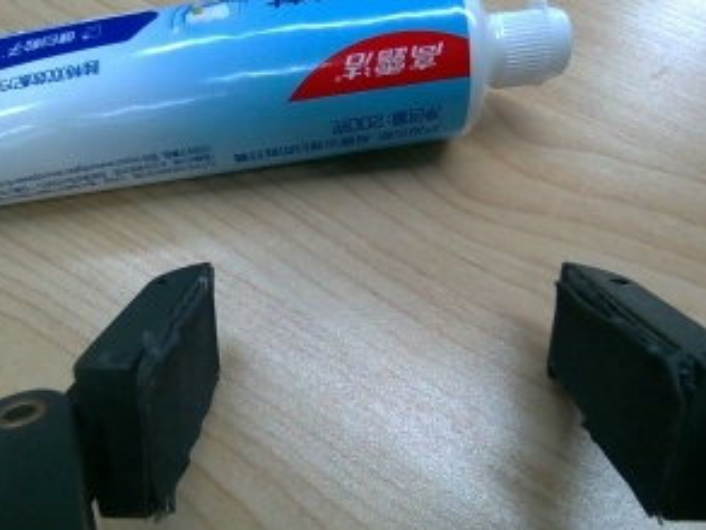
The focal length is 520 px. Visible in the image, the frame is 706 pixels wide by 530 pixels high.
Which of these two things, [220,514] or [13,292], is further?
[13,292]

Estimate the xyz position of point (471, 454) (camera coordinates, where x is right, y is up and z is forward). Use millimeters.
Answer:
(22, -35, 98)

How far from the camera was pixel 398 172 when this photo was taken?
0.431ft

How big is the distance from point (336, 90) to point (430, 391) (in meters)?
0.064

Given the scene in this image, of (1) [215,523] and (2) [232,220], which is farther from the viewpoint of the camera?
(2) [232,220]

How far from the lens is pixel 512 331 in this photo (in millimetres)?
110

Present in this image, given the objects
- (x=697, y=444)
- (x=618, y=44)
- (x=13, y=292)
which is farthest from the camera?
(x=618, y=44)

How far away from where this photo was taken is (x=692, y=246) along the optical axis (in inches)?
4.78

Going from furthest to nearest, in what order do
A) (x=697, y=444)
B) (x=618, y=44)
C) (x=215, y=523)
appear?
1. (x=618, y=44)
2. (x=215, y=523)
3. (x=697, y=444)

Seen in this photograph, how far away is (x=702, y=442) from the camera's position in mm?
62

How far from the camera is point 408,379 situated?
105 millimetres

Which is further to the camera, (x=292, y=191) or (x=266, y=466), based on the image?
(x=292, y=191)

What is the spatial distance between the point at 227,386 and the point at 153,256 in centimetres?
3.7

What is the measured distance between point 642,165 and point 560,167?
21 millimetres

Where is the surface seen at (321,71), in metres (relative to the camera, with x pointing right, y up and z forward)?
(-0.006, 0.039, 0.106)

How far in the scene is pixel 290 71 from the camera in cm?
10.6

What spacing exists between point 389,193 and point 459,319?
0.036 metres

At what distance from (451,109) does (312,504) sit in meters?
0.085

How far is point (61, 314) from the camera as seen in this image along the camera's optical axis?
4.36 inches

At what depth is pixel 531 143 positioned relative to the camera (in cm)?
13.7

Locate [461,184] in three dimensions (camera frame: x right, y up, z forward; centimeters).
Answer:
(2.7, 2.0, 13.0)

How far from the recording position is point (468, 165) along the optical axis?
133mm
